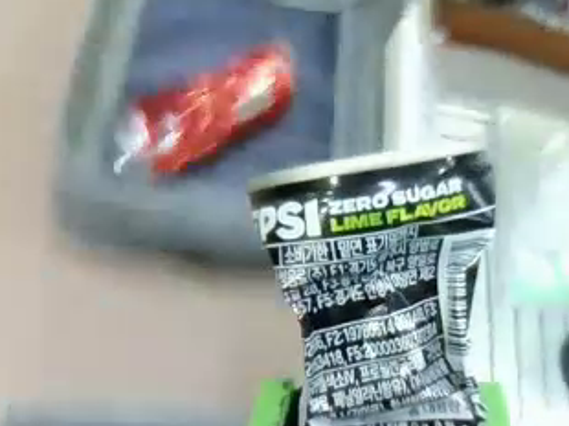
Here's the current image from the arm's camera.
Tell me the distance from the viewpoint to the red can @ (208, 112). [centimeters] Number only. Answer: 45.5
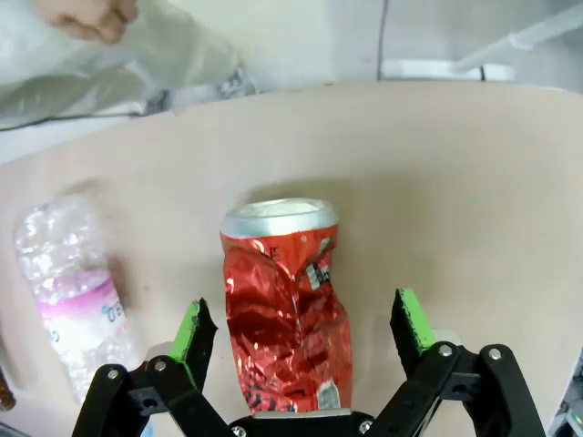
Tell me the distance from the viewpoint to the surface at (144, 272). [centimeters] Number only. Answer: 17.9
